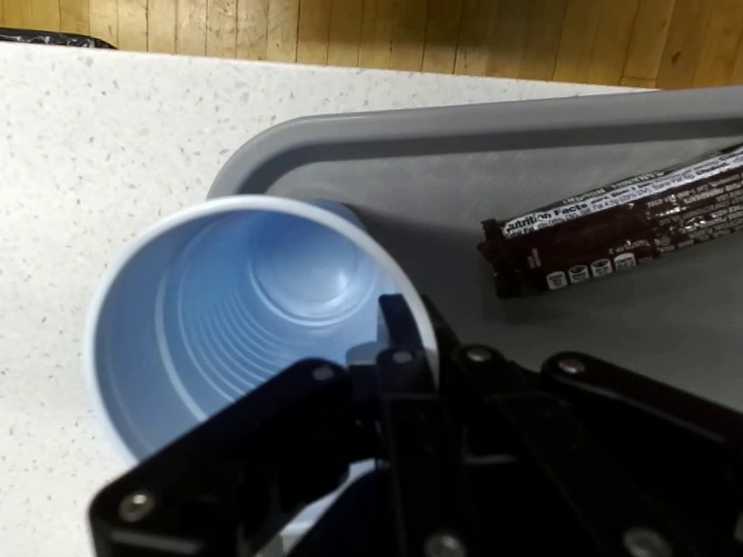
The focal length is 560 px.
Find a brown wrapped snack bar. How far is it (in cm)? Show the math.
Position in the image: (639, 225)
Edges: (633, 177), (658, 257)
Size in the image = sqrt((658 - 633)**2 + (257 - 177)**2) = 84 px
True size ~ 3.4 cm
Distance = focal length * true size / size in the image = 560 * 3.4 / 84 = 22.7 cm
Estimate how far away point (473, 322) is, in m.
0.266
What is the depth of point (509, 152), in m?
0.242
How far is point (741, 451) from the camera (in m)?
0.095
